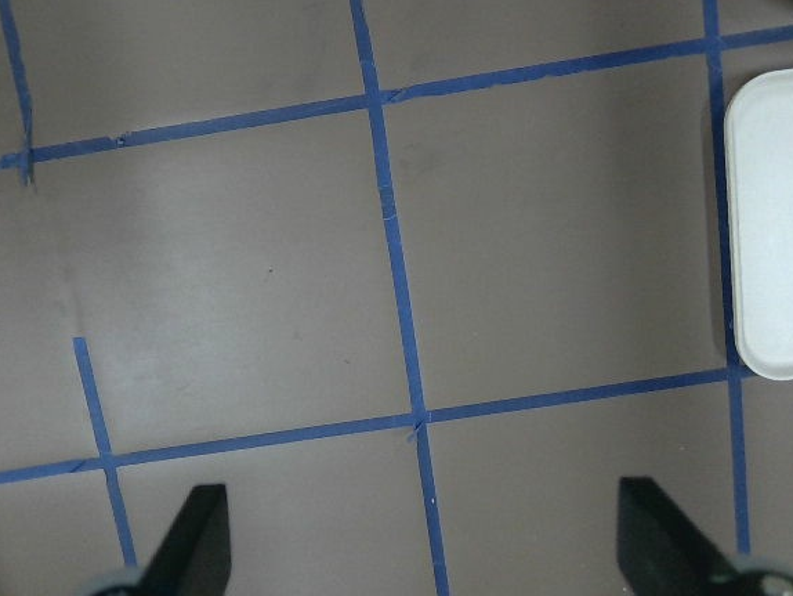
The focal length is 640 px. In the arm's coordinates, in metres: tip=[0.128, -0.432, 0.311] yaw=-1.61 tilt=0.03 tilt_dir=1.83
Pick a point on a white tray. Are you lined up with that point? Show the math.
White tray: pixel (770, 112)
Going straight down, the gripper lands at: (402, 298)
Gap right in the picture ≈ 0.261 m
Gap up in the picture ≈ 0.130 m
Picture right, in the arm's axes = (cos(yaw), sin(yaw)) = (cos(-1.61), sin(-1.61)) = (-0.039, -0.999)
Picture up, in the arm's axes = (-sin(yaw), cos(yaw)) = (0.999, -0.039)
Move = gap right × picture right + gap up × picture up = 0.261 × (-0.039, -0.999) + 0.130 × (0.999, -0.039) = (0.120, -0.266) m
Target = tip + move = (0.128, -0.432) + (0.120, -0.266) = (0.248, -0.698) m
Length of the move = √(0.120² + (-0.266)²) = 0.292 m
Lined up (within 0.02 m)? 0.292 ≥ 0.02, so no
